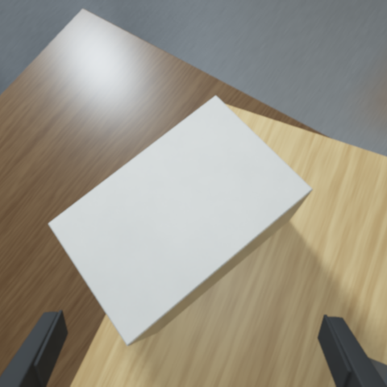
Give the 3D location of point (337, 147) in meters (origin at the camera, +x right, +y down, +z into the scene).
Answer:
(0.136, -0.043, 0.307)

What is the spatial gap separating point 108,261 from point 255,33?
1.338 metres

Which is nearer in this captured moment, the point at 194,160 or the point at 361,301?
the point at 194,160

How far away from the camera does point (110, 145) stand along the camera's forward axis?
0.335 metres

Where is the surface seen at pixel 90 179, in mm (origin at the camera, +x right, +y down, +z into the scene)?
(-103, -14, 325)

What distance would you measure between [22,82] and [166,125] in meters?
0.183

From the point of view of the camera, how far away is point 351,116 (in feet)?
3.788

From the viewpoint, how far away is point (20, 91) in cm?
36.9

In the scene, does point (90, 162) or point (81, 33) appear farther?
point (81, 33)

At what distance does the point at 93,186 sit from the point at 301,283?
8.39 inches

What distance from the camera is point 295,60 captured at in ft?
4.106

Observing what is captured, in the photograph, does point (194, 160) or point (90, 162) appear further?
point (90, 162)

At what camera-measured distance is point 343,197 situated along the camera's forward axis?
29.1cm

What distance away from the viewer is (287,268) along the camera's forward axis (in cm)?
27.8

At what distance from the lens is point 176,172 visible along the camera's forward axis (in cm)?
22.2

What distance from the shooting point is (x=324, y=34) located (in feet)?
4.186

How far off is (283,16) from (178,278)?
141.5 cm
